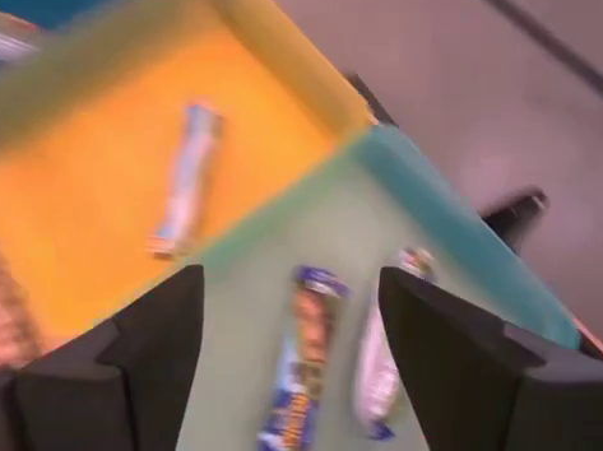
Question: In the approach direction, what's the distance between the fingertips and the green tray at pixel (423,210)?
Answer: 19.6cm

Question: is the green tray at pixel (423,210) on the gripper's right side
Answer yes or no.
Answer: yes

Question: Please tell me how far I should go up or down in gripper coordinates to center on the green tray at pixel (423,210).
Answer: down by 4.6cm

